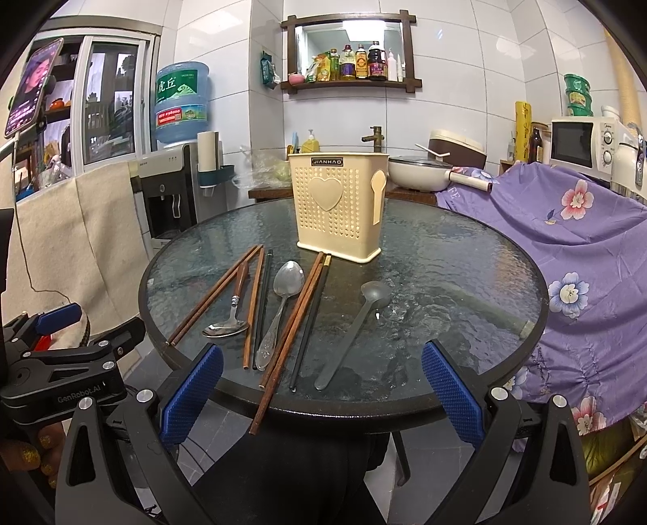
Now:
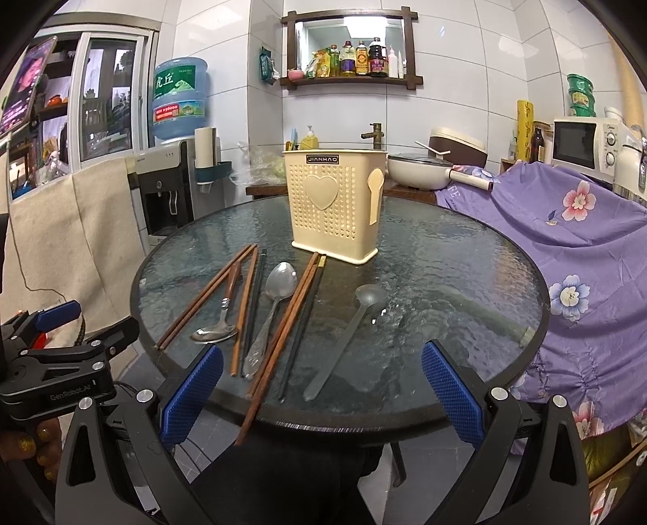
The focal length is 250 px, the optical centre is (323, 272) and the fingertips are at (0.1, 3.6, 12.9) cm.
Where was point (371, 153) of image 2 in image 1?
[374, 156]
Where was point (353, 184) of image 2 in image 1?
[357, 185]
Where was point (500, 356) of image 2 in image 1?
[500, 347]
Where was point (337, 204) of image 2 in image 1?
[341, 205]
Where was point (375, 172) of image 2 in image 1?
[378, 174]
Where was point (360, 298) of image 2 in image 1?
[365, 294]
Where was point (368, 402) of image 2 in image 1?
[377, 390]
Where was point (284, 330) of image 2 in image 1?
[293, 325]
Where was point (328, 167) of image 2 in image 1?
[333, 170]
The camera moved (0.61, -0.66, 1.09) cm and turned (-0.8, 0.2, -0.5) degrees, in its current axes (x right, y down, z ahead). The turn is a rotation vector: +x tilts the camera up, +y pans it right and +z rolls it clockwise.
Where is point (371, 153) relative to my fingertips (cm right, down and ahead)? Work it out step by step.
Match in image 1: (374, 156)
Lens distortion: small
With the camera's turn undone = (374, 156) rotated by (0.8, -0.2, 0.5) degrees = (374, 152)
Disparity in x = 374 - 371 = 3 px, too small to triangulate
Estimated depth: about 27.3 cm
Right of the camera: about 5.8 cm
Down from the camera: about -14.4 cm
Offset = (right, down, depth) - fingertips = (5.8, -14.4, 27.3) - (0.1, 3.6, 12.9) = (5.7, -18.0, 14.4) cm
Between the fingers? no
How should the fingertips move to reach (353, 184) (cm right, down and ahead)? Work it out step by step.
Match in image 1: (357, 185)
Lens distortion: small
With the camera's turn undone = (357, 185) rotated by (0.8, -0.2, 0.5) degrees = (357, 181)
Disparity in x = 357 - 353 = 4 px, too small to triangulate
Estimated depth: about 29.5 cm
Right of the camera: about 3.8 cm
Down from the camera: about -10.9 cm
Offset = (right, down, depth) - fingertips = (3.8, -10.9, 29.5) - (0.1, 3.6, 12.9) = (3.7, -14.5, 16.6) cm
Between the fingers? no
